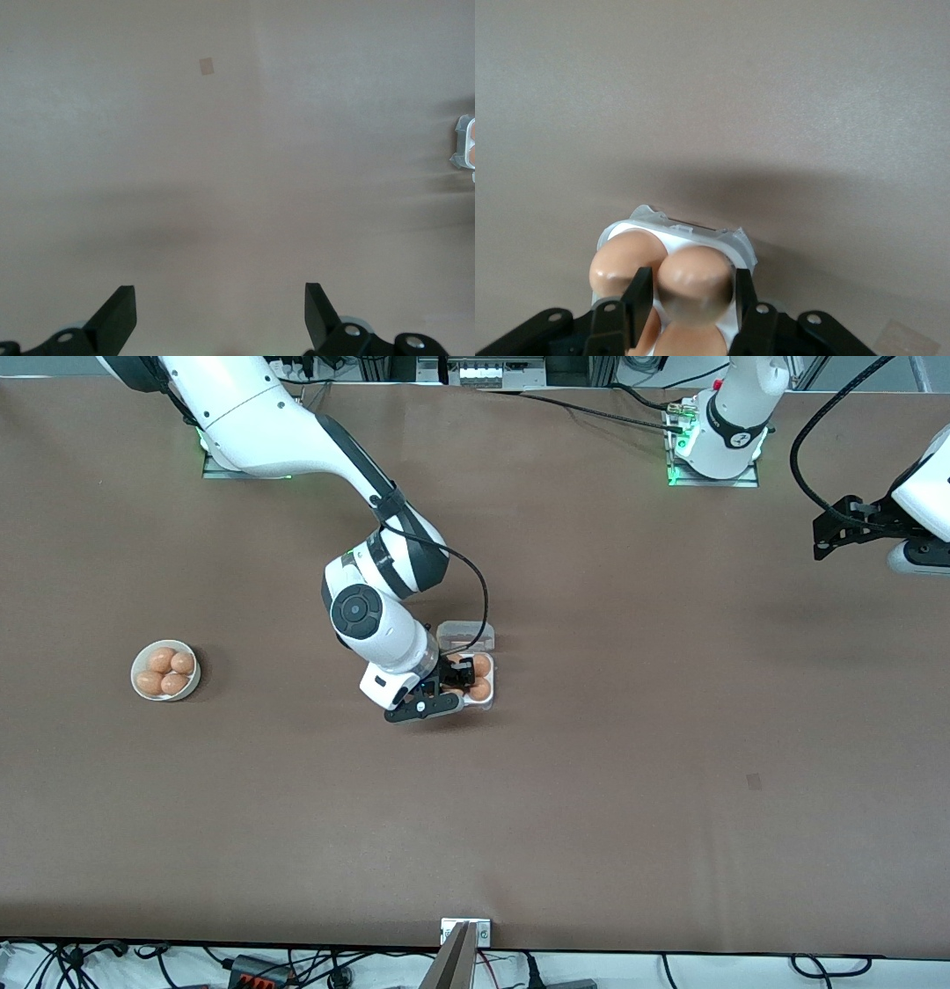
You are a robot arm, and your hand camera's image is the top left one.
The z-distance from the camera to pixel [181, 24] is 527 millimetres.
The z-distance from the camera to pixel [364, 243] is 600 millimetres.
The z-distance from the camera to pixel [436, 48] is 530 millimetres.
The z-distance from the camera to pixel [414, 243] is 600 millimetres.
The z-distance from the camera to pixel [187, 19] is 525 millimetres.
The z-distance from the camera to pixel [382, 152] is 566 millimetres.
